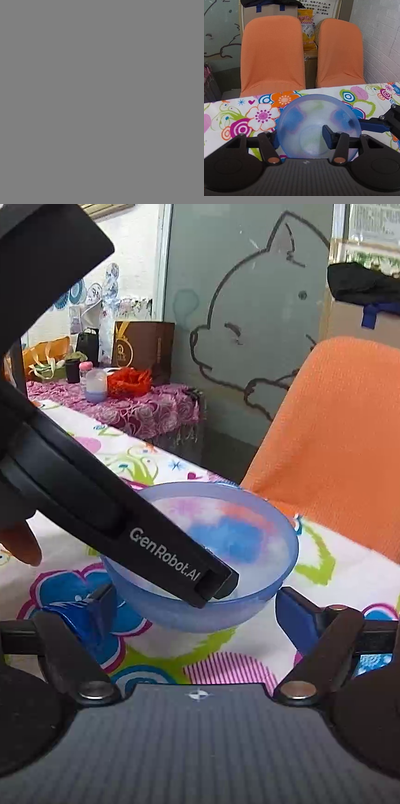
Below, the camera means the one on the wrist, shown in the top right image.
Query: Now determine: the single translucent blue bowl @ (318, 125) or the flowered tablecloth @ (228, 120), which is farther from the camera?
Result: The flowered tablecloth
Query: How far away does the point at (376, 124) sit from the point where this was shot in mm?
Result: Around 121mm
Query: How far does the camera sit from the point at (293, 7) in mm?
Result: Around 642mm
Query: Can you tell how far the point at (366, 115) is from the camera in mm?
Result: Around 232mm
